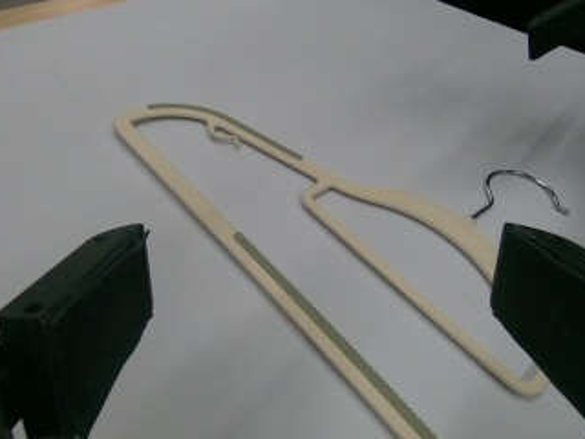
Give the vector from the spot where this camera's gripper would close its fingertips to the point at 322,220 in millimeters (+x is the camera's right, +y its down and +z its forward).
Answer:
(11, -7, 119)

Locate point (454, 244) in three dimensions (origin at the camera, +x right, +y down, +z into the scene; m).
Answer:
(0.094, 0.014, 0.234)

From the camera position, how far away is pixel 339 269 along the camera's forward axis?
0.21 meters

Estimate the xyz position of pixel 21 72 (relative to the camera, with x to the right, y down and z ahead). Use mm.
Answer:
(-215, -116, 305)

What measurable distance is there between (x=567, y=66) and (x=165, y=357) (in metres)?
0.47

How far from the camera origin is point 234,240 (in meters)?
0.22

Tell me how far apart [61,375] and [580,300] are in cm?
8.9

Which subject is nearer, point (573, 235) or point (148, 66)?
point (573, 235)

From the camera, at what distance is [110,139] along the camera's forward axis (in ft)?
0.86

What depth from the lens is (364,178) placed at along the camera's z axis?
263 millimetres

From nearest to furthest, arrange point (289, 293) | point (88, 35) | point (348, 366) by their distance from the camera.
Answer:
point (348, 366), point (289, 293), point (88, 35)

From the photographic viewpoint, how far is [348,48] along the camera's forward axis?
38.8cm

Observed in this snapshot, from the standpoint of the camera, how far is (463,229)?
23.9cm

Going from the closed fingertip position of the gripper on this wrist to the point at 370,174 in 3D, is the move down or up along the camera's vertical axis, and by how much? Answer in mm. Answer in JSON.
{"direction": "up", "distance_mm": 37}

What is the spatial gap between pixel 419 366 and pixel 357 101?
0.716 feet

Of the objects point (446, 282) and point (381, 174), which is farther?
point (381, 174)

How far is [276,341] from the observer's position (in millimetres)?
182

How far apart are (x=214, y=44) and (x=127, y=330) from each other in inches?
13.45

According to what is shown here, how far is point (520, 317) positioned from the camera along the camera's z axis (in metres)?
0.09

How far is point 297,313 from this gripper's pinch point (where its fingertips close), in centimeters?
8.5

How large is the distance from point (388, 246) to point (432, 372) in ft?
0.24

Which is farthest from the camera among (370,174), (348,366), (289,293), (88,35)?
(88,35)

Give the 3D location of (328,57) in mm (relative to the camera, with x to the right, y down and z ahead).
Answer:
(33, -151, 370)

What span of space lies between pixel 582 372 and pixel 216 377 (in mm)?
134

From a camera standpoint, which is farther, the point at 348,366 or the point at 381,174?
the point at 381,174

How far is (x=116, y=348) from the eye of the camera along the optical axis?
77 mm

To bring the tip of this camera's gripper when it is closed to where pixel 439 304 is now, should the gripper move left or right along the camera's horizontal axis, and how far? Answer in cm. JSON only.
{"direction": "right", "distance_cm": 6.9}
